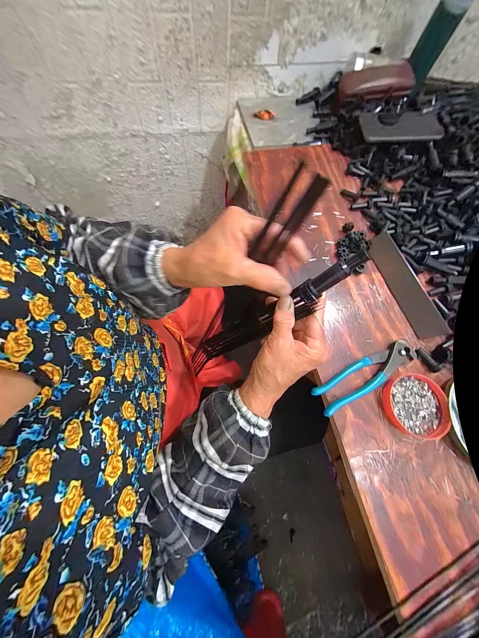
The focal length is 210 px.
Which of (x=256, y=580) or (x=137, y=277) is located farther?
(x=256, y=580)

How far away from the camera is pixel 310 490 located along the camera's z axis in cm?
88.7

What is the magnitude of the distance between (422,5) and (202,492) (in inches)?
41.12

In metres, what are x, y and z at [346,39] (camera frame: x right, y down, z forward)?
(0.257, -0.675, 0.500)

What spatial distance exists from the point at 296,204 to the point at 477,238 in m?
0.433

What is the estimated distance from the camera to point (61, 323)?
17.0 centimetres

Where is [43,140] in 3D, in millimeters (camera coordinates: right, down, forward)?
(-519, -473, 549)

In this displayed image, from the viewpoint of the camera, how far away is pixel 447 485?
0.851ft

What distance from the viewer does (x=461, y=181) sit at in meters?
0.418

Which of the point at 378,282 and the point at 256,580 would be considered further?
the point at 256,580

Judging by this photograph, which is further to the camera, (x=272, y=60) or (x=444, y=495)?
(x=272, y=60)

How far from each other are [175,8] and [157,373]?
2.313 ft

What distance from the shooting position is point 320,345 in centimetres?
22.9

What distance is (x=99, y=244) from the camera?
0.831 feet

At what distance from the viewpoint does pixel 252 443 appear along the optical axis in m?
0.222

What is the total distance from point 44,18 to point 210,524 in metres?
0.866

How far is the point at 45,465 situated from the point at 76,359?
0.237 ft

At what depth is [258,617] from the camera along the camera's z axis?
2.267 ft

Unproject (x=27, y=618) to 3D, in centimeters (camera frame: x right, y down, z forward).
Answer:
(-11.4, 16.2, 11.2)

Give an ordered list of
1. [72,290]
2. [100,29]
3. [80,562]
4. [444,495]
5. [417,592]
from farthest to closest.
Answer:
[100,29]
[444,495]
[417,592]
[72,290]
[80,562]

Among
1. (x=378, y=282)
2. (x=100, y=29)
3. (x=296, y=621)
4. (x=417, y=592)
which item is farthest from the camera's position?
(x=296, y=621)

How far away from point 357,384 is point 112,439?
30.2cm

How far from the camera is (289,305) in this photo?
0.786 ft
